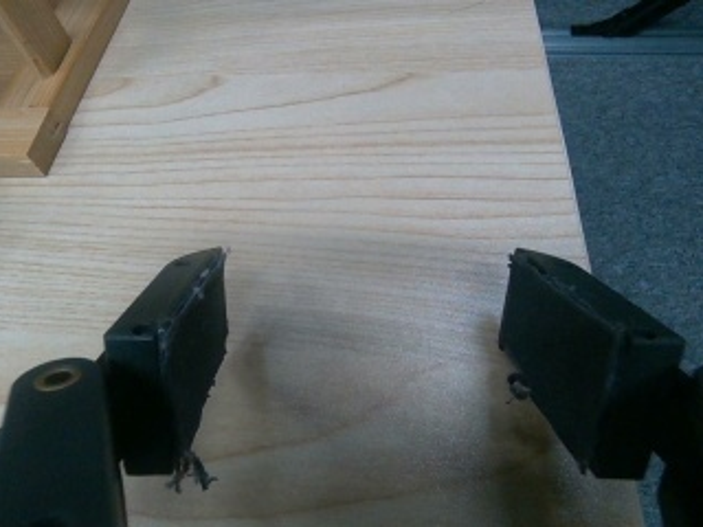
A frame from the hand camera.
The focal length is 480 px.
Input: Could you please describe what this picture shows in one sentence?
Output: Two black gripper fingers are held open over a pale wooden tabletop, with part of a wooden object at the upper left and a blue-grey floor to the right.
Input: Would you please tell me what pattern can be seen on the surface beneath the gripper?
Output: Wavy wood grain lines
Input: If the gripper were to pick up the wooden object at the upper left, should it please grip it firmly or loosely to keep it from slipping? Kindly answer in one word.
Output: Firmly
Input: What's the depth to the spot at pixel (60, 328)?
Output: 11.5 cm, roughly.
Input: The point at (56, 66) and the spot at pixel (565, 58): which of them is farther from the lens?
Output: That's the spot at pixel (565, 58).
Input: How far off is the spot at pixel (196, 308) from whoever took this picture?
Output: 7.7 cm.
